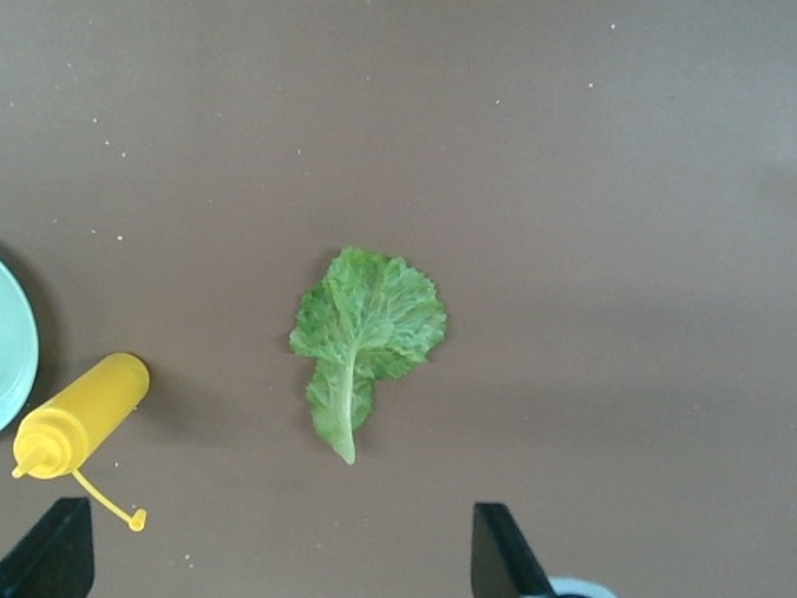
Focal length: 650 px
In image pixels, stepping by dx = x of the leaf minus x of the yellow squeeze bottle seen at [67, 427] moves you which way, left or right?
right
Taking the top-left corner as the origin, which would have the minimum y pixel coordinate, the yellow squeeze bottle seen at [67, 427] or the leaf?
the leaf
Suppose the leaf is moved to where the yellow squeeze bottle seen at [67, 427] now sits. Which way does it go in the image, left or right?
left
Trimming the image upward from its lower edge, which of the yellow squeeze bottle seen at [67, 427] or the leaf is the first to be trimmed off?
the yellow squeeze bottle
